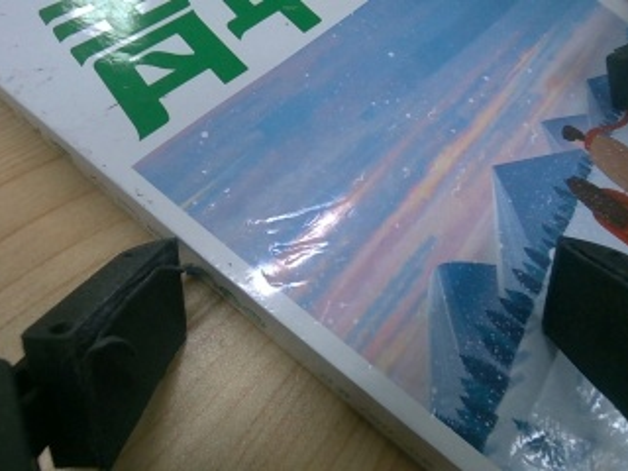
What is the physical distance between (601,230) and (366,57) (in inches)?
3.28

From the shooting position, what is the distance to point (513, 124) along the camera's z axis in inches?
5.01

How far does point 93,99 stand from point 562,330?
11.9 centimetres

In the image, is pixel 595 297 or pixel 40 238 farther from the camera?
pixel 40 238

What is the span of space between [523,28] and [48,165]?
0.162 m

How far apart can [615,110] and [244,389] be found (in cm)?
14.5

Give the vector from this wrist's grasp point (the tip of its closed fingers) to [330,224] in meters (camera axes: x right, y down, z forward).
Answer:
(-0.008, -0.010, -0.013)

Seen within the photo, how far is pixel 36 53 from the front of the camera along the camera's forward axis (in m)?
0.108

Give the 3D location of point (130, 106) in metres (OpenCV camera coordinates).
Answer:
(-0.045, -0.032, 0.106)

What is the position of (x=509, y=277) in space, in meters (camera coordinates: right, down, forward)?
(0.047, 0.010, 0.102)

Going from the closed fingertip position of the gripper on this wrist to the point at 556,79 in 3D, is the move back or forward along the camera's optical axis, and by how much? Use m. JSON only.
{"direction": "forward", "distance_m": 0.028}

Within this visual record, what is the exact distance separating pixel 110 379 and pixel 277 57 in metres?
0.096

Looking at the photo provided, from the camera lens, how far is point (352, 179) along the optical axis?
0.107 metres

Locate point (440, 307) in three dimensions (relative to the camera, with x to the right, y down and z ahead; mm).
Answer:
(28, 16, 95)

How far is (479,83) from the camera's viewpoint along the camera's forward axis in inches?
5.27

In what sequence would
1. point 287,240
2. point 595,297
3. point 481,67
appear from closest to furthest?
point 595,297 < point 287,240 < point 481,67

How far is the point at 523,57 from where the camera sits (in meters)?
0.144

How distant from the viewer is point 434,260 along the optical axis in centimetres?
10.1

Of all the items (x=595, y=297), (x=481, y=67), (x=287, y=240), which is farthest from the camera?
(x=481, y=67)

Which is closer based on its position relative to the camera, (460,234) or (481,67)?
(460,234)

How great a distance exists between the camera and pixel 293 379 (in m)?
0.099

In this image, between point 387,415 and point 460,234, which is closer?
point 387,415

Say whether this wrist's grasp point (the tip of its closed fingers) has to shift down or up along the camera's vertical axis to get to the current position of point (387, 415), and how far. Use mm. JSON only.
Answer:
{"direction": "down", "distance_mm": 29}

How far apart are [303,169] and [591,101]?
0.104 metres

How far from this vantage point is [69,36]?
11.2cm

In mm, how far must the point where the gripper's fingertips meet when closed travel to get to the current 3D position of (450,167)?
36

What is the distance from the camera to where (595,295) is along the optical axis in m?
0.074
